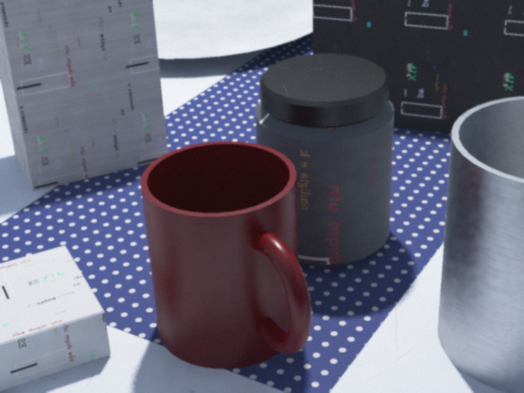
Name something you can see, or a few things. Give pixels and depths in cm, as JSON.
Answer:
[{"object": "mug", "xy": [225, 254], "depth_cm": 41.9}]

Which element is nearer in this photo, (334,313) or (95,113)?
(334,313)

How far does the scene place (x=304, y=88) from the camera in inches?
19.22

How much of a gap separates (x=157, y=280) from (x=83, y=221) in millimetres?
147

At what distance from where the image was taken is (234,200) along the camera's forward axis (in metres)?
0.486

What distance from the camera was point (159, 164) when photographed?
0.456 metres

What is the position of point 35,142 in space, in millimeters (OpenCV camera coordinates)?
(-146, -35, 598)

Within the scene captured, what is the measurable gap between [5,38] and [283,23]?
1.159 ft

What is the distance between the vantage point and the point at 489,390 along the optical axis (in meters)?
0.433

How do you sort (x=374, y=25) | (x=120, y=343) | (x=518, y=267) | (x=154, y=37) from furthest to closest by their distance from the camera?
(x=374, y=25), (x=154, y=37), (x=120, y=343), (x=518, y=267)

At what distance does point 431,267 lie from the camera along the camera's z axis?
521mm

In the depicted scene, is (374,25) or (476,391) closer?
(476,391)

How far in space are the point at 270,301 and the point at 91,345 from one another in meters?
0.093

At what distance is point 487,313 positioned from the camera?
0.417 m

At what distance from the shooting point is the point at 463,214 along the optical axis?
1.346ft

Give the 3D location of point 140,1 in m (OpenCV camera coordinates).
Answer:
(-0.077, -0.123, 0.585)

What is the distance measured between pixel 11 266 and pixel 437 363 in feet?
0.738

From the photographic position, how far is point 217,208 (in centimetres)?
48.9
